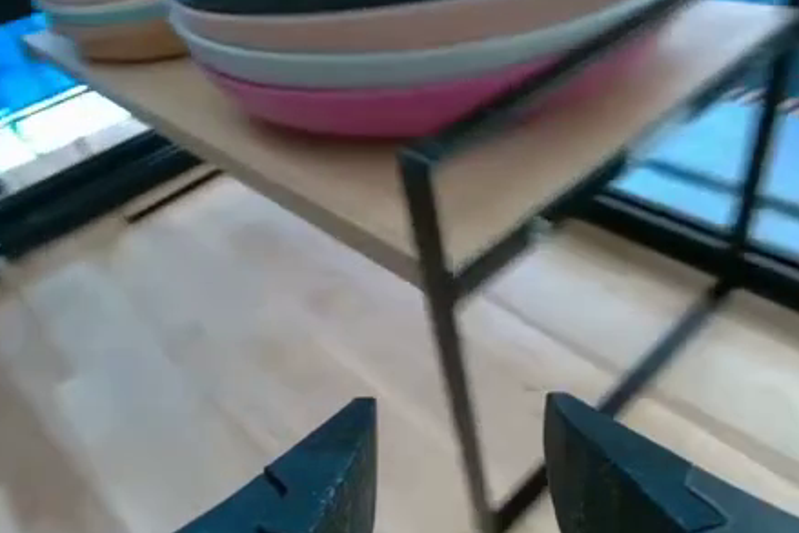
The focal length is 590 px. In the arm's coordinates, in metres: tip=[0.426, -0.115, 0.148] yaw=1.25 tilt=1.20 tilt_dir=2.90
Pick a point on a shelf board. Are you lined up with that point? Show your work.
Shelf board: pixel (328, 179)
Going straight down, the gripper lands: below the picture
Gap right in the picture ≈ -0.039 m
Gap up in the picture ≈ 0.112 m
Picture right, in the arm's axes = (cos(yaw), sin(yaw)) = (cos(1.25), sin(1.25)) = (0.315, 0.949)
Picture up, in the arm's axes = (-sin(yaw), cos(yaw)) = (-0.949, 0.315)
Move = gap right · picture right + gap up · picture up = -0.039 · (0.315, 0.949) + 0.112 · (-0.949, 0.315) = (-0.119, -0.002) m
New position = tip + move = (0.426, -0.115) + (-0.119, -0.002) = (0.307, -0.117) m
Length of the move = √((-0.119)² + (-0.002)²) = 0.119 m
Lined up (within 0.02 m)? 0.119 ≥ 0.02, so no
